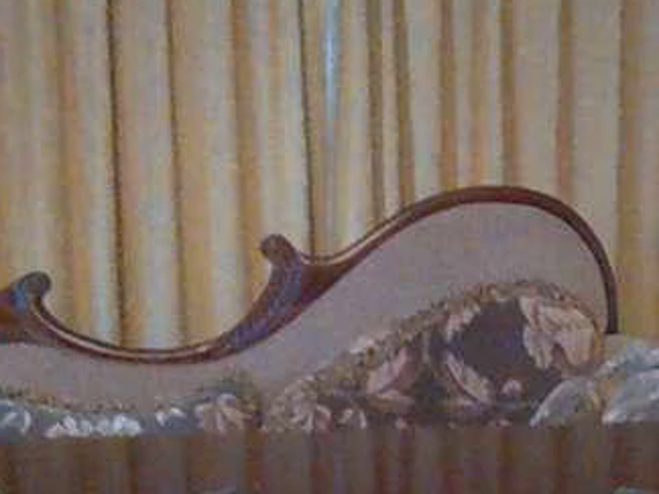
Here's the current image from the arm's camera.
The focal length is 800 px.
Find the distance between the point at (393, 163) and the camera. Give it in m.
2.41 m
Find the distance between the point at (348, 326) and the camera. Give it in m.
1.82 m
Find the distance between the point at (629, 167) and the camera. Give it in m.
2.43 m
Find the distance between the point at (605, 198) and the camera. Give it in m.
2.42 m
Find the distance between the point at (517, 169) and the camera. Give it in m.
2.44 m
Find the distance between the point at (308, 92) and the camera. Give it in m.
2.38 m
